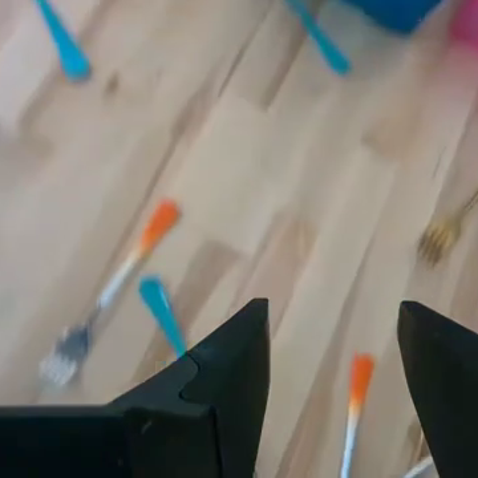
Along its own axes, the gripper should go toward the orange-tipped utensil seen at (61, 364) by 0.186 metres left and 0.138 metres down.
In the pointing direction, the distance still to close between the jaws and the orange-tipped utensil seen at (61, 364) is 0.170 metres.
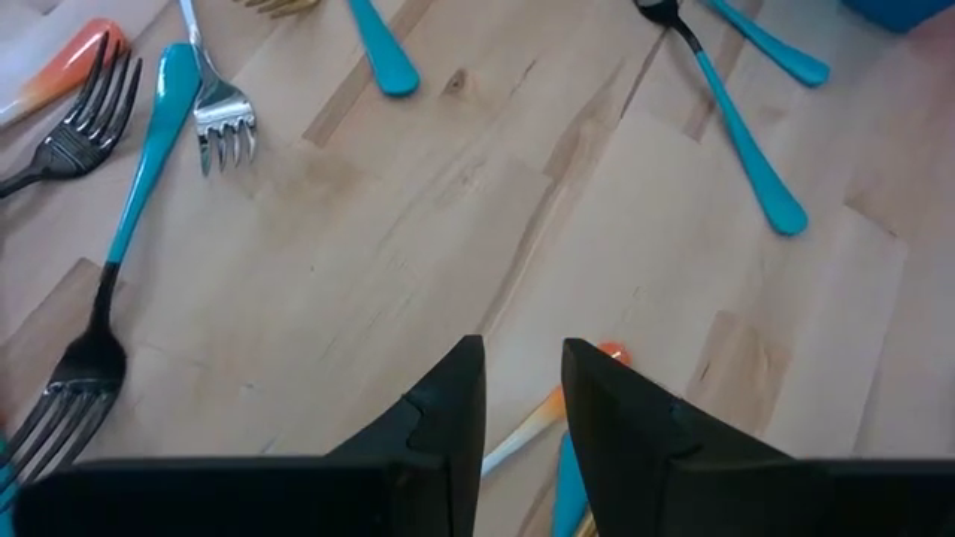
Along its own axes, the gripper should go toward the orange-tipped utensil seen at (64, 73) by 0.202 metres left and 0.066 metres up.
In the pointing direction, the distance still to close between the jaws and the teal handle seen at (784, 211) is 0.156 metres.
